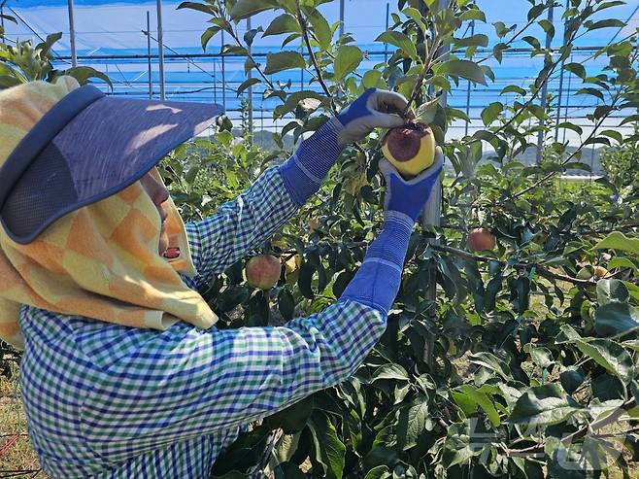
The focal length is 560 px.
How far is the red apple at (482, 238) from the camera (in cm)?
170.8
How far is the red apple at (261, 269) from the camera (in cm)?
147.0
